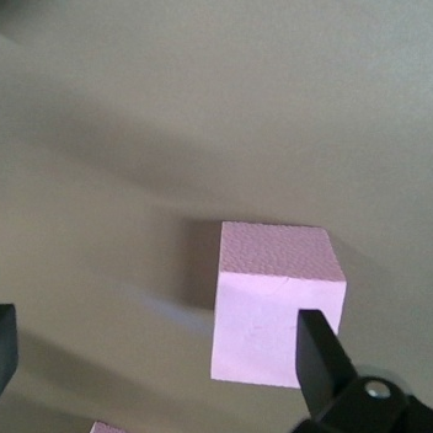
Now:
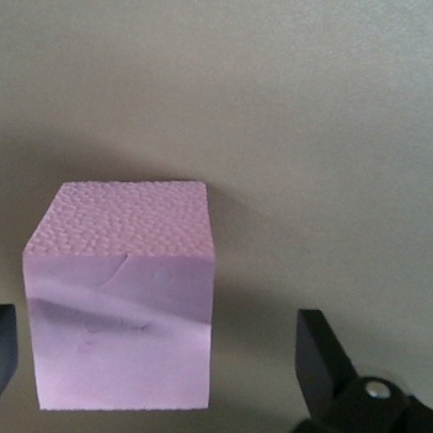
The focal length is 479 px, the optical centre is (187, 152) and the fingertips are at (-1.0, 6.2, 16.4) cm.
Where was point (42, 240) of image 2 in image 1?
[228, 263]
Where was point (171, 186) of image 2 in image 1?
[301, 230]
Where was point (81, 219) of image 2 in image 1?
[247, 250]
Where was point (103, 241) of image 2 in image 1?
[269, 267]
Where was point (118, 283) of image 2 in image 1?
[279, 296]
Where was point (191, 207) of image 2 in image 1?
[320, 247]
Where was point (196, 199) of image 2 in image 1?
[322, 242]
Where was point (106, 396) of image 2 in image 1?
[258, 374]
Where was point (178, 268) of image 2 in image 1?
[321, 289]
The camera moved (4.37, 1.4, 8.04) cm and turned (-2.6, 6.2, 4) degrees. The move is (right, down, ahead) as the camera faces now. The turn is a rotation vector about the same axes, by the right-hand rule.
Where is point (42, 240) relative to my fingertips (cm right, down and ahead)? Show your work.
Match in image 1: (228, 263)
Lens distortion: small
Without the rotation = (228, 263) rotated by (2.6, -6.2, -4) degrees = (183, 239)
Parallax in x = 183 − 42 = 141 px
Pixels from centre = 183 − 187 = -4 px
Depth = (focal length × move right − pixels from centre × move ahead) / parallax = (479 × 4.37 − (-4) × 8.04) / 141 = (2093.23 − (-32.16)) / 141 = 2125.39 / 141 = 15.1 cm
Right of the camera = (x − centre x) × depth / focal length = (42 − 187) × 15.1 / 479 = -4.6 cm
Down from the camera = (y − centre y) × depth / focal length = (240 − 152) × 15.1 / 479 = 2.8 cm
From the fingertips = (right, down, depth) − fingertips = (-4.6, 2.8, 15.1) − (-1.0, 6.2, 16.4) = (-3.6, -3.4, -1.3) cm
Is that point where the fingertips would close? no
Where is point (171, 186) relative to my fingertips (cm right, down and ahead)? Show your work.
Match in image 1: (301, 230)
Lens distortion: small
Without the rotation = (301, 230) rotated by (2.6, -6.2, -4) degrees = (251, 200)
Parallax in x = 251 − 171 = 80 px
Pixels from centre = 251 − 187 = 64 px
Depth = (focal length × move right − pixels from centre × move ahead) / parallax = (479 × 4.37 − 64 × 8.04) / 80 = (2093.23 − 514.56) / 80 = 1578.67 / 80 = 19.7 cm
Right of the camera = (x − centre x) × depth / focal length = (171 − 187) × 19.7 / 479 = -0.7 cm
Down from the camera = (y − centre y) × depth / focal length = (186 − 152) × 19.7 / 479 = 1.4 cm
From the fingertips = (right, down, depth) − fingertips = (-0.7, 1.4, 19.7) − (-1.0, 6.2, 16.4) = (0.3, -4.8, 3.3) cm
Is that point where the fingertips would close? no
